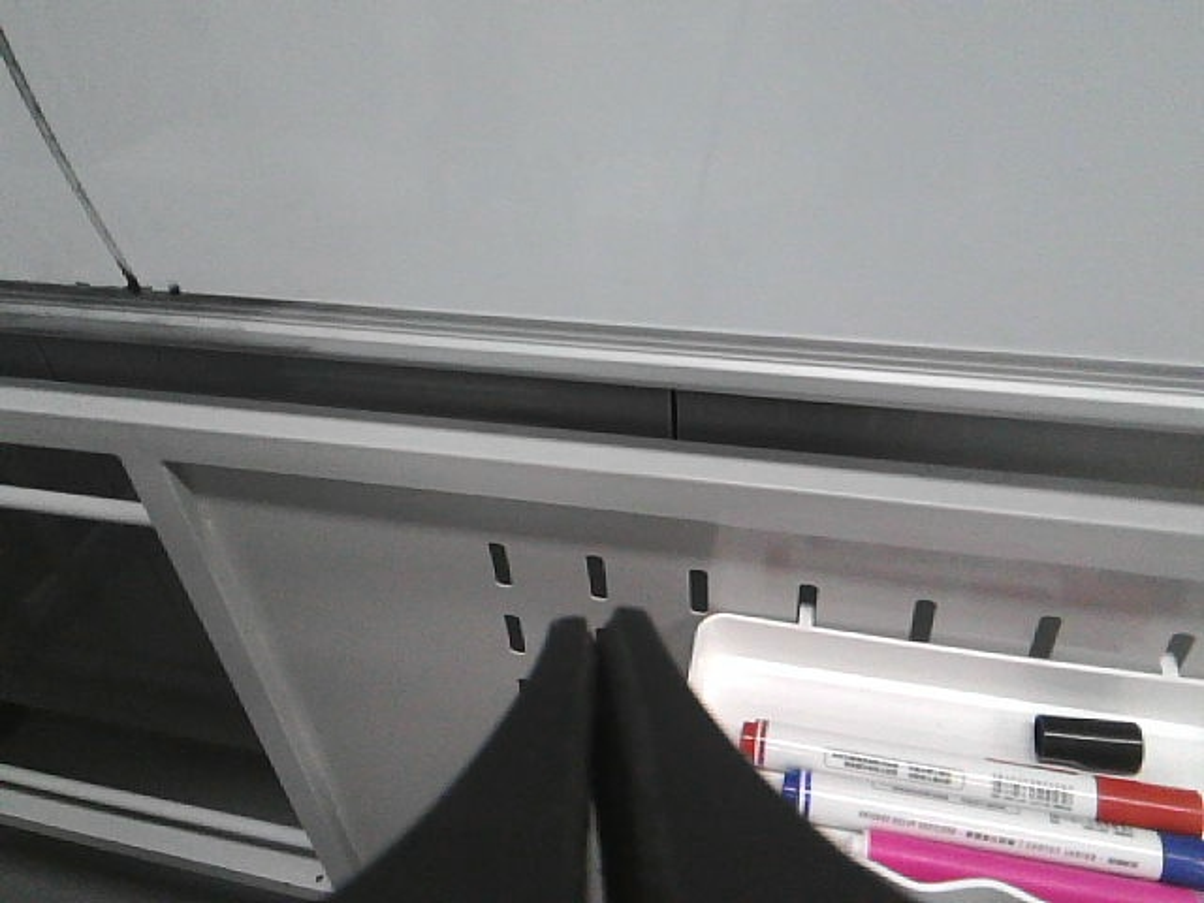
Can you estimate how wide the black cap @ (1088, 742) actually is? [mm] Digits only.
17
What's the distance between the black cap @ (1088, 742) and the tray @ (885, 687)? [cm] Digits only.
6.8
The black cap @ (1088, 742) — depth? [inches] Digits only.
12.5
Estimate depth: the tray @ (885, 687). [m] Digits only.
0.347
